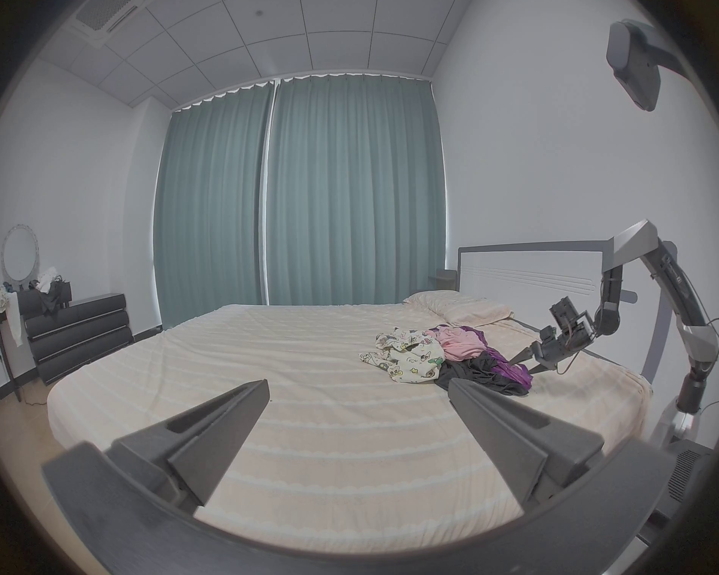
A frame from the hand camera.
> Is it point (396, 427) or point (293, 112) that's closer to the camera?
Point (396, 427).
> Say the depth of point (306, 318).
1.20 metres.
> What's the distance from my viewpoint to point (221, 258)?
1.76 metres.
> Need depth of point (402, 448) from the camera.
0.32 metres.
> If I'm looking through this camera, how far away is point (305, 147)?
1.65 metres.
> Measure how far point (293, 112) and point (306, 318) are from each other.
2.09 metres.
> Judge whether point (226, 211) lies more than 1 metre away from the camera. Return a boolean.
True
